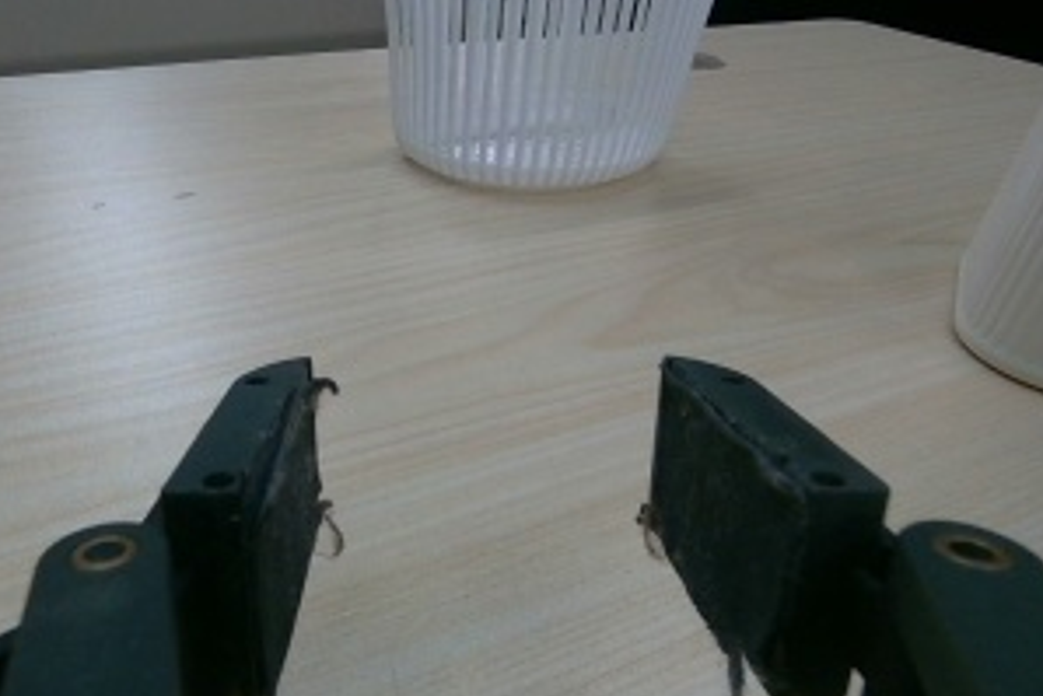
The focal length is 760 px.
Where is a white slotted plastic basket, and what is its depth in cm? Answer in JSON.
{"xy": [544, 29], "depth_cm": 27.4}
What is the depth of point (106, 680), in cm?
4.9
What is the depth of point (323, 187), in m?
0.320
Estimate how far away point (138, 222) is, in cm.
28.7
